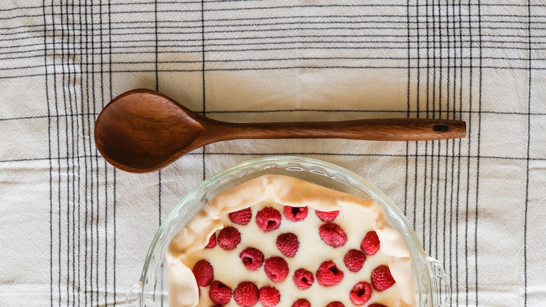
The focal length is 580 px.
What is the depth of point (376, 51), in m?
0.517
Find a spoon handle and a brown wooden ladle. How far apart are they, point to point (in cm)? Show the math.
Spoon handle: at (348, 129), depth ≈ 49.2 cm
Brown wooden ladle: at (184, 130), depth ≈ 50.7 cm
Gap in the image plane ≈ 14.1 cm
Depth gap = 50.7 − 49.2 = 1.5 cm
Straight-line distance = √(gap in the image plane² + depth gap²) = √(14.1² + 1.5²) = 14.2 cm
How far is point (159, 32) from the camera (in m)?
0.524
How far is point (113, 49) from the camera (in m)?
0.526
